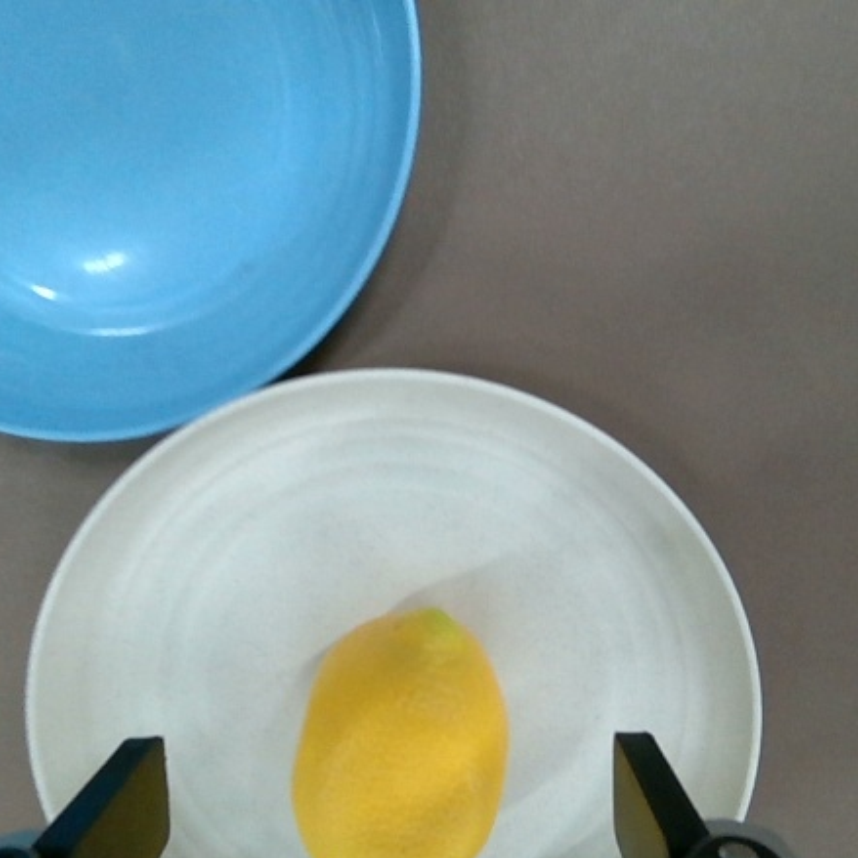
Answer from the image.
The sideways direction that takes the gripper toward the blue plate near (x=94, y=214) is left.
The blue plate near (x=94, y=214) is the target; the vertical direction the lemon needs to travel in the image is up.
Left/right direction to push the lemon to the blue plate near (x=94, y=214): left.
